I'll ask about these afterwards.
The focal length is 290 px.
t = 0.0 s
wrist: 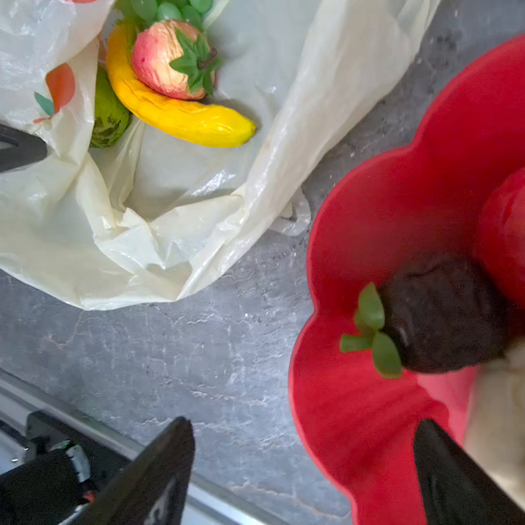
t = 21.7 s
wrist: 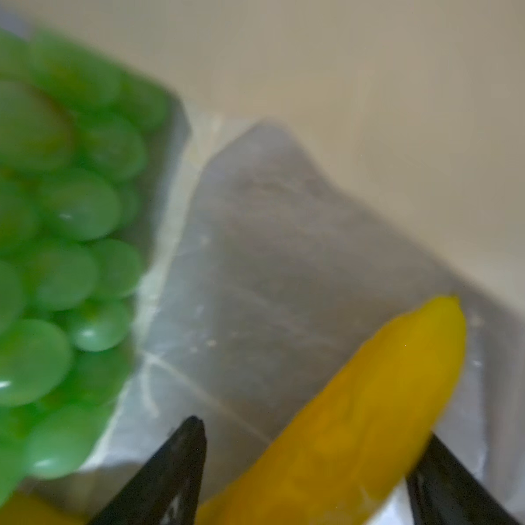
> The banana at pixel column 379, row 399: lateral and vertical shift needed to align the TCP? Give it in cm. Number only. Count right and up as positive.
(2.0, 2.4)
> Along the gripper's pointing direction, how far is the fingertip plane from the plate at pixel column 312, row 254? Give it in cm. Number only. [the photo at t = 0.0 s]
7.6
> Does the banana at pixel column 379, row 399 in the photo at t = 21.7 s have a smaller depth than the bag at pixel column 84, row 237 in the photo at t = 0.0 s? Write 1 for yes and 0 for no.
1
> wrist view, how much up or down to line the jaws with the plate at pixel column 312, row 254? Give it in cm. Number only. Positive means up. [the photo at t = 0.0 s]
2.2
